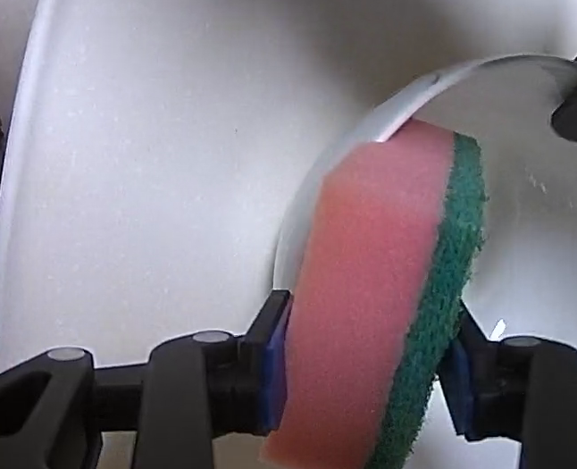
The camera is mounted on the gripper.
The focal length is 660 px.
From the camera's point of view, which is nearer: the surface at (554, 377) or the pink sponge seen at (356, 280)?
the surface at (554, 377)

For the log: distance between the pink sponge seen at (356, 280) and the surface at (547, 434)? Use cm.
5.0 cm

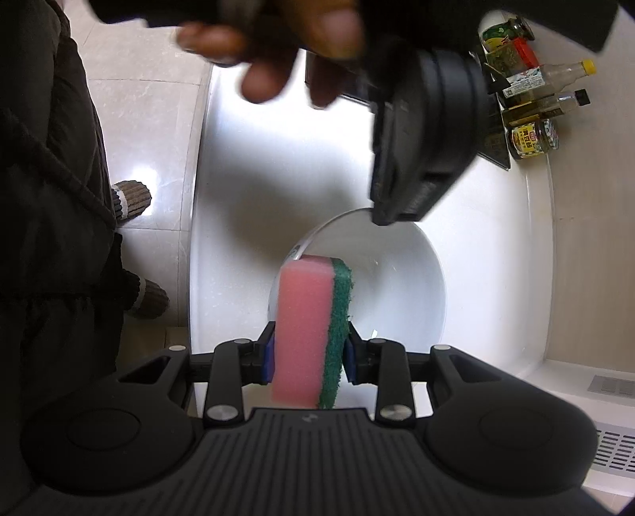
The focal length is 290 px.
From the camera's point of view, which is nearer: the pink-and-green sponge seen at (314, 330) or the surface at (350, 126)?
the pink-and-green sponge seen at (314, 330)

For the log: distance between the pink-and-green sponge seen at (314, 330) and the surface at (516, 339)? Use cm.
50.3 cm

